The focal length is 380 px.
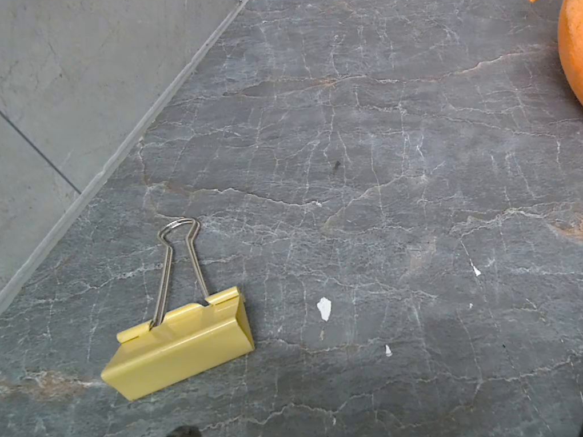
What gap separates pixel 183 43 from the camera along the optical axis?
0.397m

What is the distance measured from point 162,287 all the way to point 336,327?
3.49 inches

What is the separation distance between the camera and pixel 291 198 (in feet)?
0.723

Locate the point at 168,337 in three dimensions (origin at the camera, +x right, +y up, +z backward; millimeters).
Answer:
(-47, -46, -173)

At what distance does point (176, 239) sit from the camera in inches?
8.80

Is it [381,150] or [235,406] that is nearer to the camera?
[235,406]

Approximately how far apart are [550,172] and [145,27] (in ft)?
1.113

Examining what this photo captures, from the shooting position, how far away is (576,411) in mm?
120

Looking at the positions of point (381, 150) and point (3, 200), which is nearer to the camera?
point (381, 150)

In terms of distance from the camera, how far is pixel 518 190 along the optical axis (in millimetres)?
183

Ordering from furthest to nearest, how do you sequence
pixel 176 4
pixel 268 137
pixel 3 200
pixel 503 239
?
pixel 176 4 → pixel 3 200 → pixel 268 137 → pixel 503 239

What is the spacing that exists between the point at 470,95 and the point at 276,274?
163 mm

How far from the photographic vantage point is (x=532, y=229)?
16.7 cm

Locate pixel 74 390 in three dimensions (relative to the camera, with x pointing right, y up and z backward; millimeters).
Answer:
(-88, -69, -188)

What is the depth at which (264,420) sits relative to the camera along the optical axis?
0.155 meters

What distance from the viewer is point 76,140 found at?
1.072ft

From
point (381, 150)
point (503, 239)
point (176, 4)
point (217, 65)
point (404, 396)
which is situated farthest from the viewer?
point (176, 4)

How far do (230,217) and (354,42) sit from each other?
16.8 cm

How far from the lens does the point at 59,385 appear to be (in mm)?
191

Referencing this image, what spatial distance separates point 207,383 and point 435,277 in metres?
0.107

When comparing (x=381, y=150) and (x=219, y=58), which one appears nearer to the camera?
(x=381, y=150)

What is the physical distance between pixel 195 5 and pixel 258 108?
18.8 cm

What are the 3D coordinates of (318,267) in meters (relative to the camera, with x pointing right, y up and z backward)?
(0.014, -0.022, -0.190)
